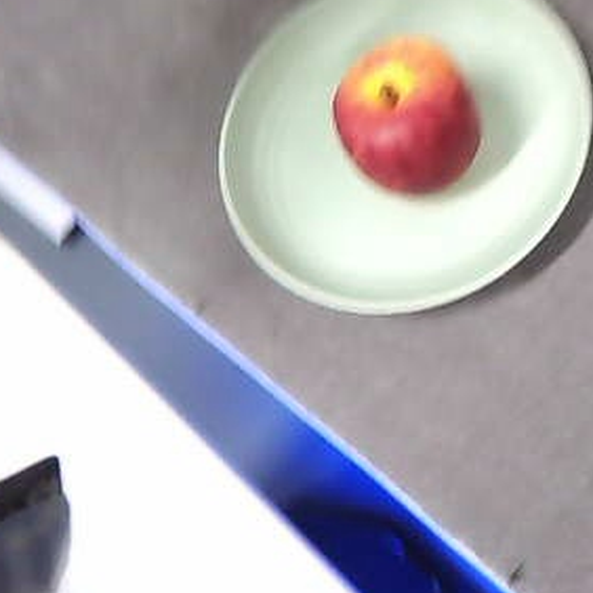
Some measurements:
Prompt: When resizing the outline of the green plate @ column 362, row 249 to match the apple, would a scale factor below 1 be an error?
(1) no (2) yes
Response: 1

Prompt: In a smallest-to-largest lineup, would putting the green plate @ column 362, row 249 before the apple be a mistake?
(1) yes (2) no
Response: 1

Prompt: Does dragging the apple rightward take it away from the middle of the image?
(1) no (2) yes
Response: 2

